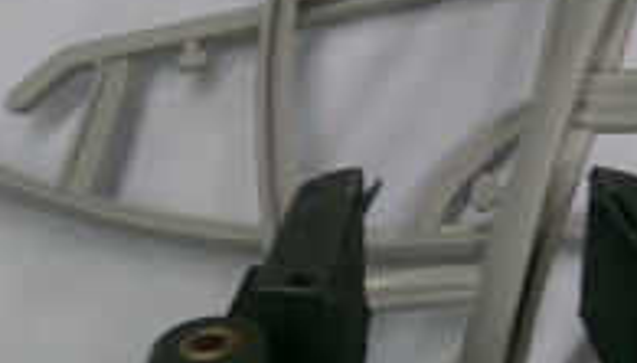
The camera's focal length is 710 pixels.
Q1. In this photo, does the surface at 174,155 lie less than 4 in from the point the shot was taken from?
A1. No

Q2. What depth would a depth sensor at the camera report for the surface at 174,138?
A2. 9.2 in

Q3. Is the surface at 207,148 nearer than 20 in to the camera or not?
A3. Yes

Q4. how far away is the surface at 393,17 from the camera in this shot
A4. 9.3 in

